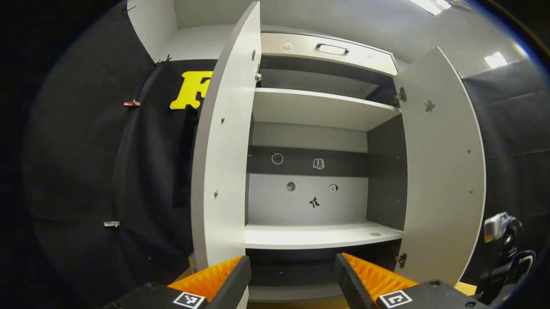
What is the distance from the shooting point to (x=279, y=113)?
651 mm

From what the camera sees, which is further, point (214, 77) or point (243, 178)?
point (243, 178)

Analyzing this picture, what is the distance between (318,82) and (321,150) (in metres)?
0.320

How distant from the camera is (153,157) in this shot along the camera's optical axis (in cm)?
83.2

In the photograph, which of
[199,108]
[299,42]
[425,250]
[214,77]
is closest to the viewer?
[214,77]

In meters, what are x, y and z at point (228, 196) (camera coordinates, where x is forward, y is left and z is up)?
(0.268, 0.073, -0.072)

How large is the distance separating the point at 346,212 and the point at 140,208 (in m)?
1.020

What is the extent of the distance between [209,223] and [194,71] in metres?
1.217

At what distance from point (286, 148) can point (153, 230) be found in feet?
2.731

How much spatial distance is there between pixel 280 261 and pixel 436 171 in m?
0.639

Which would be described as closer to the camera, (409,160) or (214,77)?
(214,77)

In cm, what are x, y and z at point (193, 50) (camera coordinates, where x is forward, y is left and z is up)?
(111.7, 65.7, 94.5)

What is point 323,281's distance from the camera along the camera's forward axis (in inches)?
16.95

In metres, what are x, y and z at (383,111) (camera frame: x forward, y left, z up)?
(0.522, -0.359, 0.175)

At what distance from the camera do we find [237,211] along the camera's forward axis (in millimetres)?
330

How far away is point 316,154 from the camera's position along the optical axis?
710mm

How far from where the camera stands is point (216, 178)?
210mm

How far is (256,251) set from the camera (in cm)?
61.1

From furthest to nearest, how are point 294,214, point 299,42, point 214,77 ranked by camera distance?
point 294,214, point 299,42, point 214,77

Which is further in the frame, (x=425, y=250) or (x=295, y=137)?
(x=295, y=137)

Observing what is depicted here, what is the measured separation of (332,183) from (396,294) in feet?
2.178

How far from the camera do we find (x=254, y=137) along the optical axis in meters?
0.727

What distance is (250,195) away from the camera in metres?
0.682
